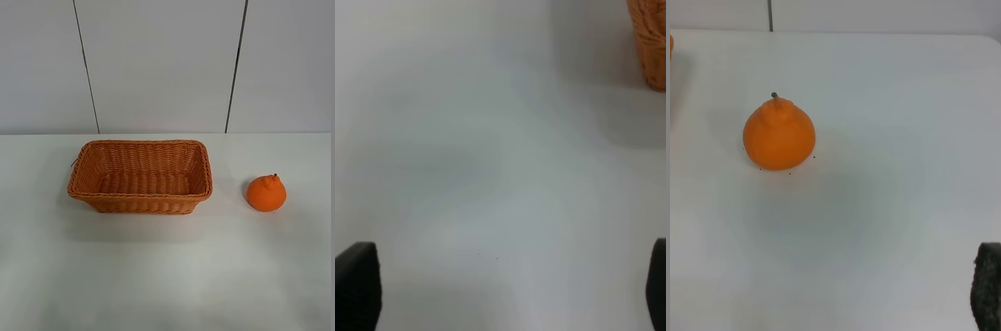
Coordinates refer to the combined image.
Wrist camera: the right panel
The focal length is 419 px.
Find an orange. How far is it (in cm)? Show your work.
Location: (779, 134)
Endpoints: (753, 162), (803, 111)
Apparent size = √((803 - 753)² + (162 - 111)²) = 71 px
True size ≈ 8.1 cm
Distance = focal length × true size / apparent size = 419 × 8.1 / 71 = 47.8 cm
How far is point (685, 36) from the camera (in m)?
0.705
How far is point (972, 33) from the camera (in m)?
0.697
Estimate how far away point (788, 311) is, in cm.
38.7
